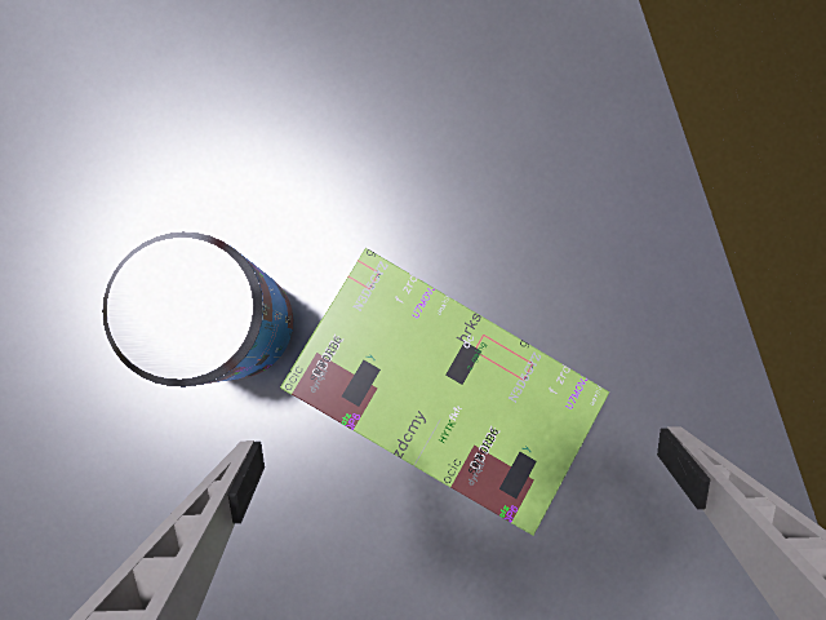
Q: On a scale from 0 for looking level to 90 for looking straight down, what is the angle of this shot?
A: 83 degrees.
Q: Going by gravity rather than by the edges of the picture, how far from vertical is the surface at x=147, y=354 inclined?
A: 90 degrees.
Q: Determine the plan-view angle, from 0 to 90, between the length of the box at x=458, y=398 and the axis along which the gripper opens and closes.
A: 32 degrees.
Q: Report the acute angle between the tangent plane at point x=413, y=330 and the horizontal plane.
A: 0 degrees.
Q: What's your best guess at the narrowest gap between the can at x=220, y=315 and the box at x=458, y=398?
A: 1.6 centimetres.
